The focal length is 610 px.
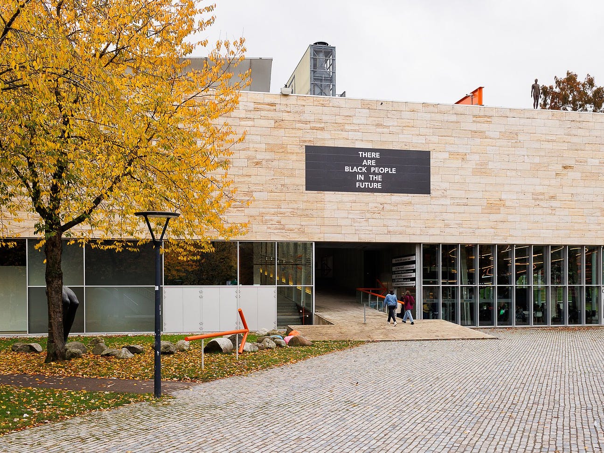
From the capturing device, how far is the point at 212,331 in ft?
79.0

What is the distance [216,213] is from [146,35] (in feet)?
17.3

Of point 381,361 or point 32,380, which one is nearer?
point 32,380

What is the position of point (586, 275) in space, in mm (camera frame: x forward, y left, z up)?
(27090, -12682, -2165)

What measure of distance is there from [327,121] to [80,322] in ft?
40.2

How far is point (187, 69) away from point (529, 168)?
613 inches

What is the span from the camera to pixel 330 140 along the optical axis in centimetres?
2463

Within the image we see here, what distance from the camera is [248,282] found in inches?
942

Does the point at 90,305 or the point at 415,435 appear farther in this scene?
the point at 90,305

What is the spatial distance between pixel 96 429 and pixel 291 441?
2713mm

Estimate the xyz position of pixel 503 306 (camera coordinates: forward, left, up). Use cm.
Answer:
(2630, -871, -345)

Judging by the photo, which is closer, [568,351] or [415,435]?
[415,435]

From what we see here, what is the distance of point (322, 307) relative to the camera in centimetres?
2874

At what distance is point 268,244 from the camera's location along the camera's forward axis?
79.0 ft

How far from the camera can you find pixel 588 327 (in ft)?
86.7

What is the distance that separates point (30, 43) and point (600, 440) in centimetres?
1048

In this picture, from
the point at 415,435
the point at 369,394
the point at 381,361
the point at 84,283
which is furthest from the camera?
the point at 84,283

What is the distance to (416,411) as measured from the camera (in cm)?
968

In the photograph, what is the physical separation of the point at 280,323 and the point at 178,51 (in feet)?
39.2

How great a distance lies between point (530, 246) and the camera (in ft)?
87.0

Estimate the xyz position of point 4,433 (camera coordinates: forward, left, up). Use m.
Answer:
(8.06, 3.92, -2.73)

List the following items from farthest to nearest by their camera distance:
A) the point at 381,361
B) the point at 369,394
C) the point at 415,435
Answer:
1. the point at 381,361
2. the point at 369,394
3. the point at 415,435

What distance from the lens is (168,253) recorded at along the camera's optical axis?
23.4 metres
